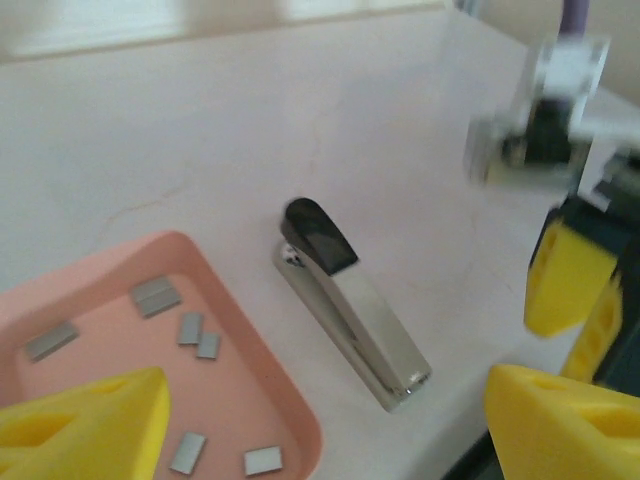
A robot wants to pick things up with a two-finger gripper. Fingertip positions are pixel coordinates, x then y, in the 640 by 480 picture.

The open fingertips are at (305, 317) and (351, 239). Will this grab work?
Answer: Yes

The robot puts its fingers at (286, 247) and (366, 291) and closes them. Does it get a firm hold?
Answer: No

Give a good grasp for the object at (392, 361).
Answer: [[312, 319], [373, 275]]

